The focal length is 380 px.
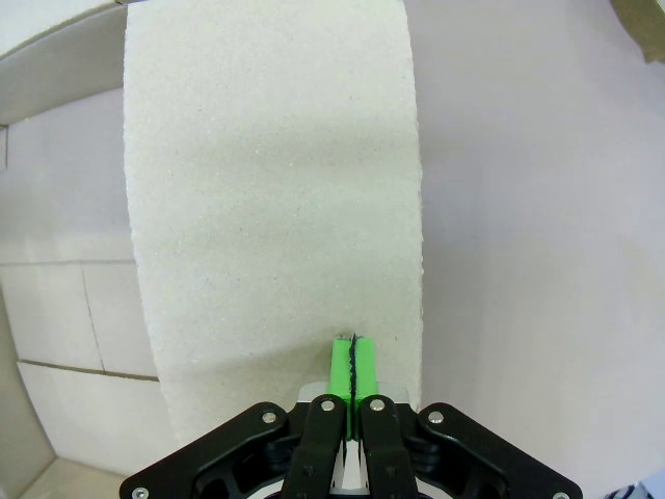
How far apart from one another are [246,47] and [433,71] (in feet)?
0.457

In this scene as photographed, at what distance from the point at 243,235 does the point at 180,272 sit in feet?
0.096

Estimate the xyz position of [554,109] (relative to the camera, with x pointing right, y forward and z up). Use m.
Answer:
(0.150, 0.211, 0.102)

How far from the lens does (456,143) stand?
221mm

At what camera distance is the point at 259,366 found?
0.145 meters

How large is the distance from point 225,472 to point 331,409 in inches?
1.33

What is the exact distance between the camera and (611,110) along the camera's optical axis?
0.680 feet

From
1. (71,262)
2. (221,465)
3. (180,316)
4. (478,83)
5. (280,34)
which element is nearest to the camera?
(221,465)

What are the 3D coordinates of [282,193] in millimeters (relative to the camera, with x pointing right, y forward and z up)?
(-18, 131, 23)

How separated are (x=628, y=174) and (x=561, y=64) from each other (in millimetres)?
95

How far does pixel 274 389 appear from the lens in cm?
14.7

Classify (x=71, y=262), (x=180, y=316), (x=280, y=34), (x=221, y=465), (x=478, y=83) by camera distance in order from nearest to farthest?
(x=221, y=465) → (x=280, y=34) → (x=180, y=316) → (x=478, y=83) → (x=71, y=262)

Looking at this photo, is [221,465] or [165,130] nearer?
[221,465]

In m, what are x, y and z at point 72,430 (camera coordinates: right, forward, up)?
(-0.258, 0.281, -0.170)

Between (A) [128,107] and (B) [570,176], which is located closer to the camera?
(A) [128,107]

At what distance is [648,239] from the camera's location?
0.223 metres

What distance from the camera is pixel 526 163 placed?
0.723 ft

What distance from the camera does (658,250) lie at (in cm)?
22.4

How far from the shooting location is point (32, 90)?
17.8 centimetres

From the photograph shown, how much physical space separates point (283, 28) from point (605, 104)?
23.6 centimetres

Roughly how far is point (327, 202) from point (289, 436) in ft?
0.259

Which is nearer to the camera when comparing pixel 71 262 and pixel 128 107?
pixel 128 107

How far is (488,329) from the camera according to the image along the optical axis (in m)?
0.243
